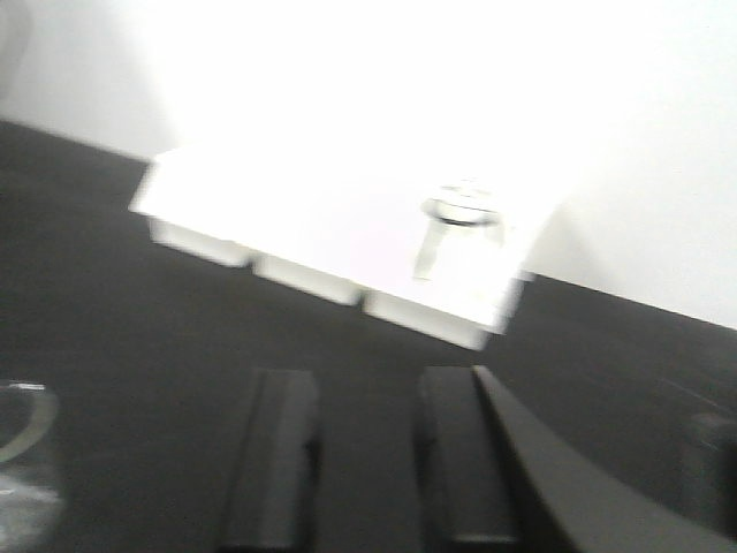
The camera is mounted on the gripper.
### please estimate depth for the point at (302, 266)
Maybe 65.0 centimeters.

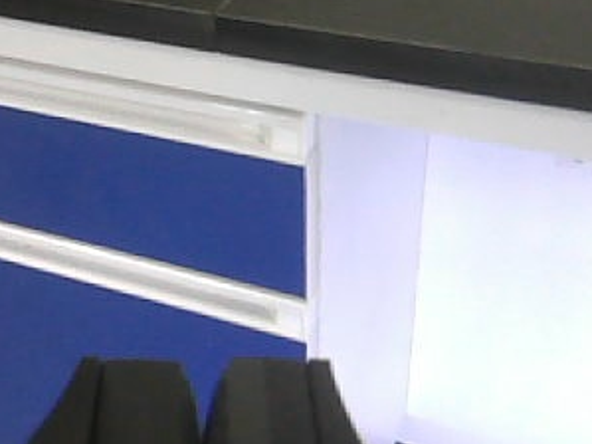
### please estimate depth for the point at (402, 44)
Maybe 51.0 centimeters.

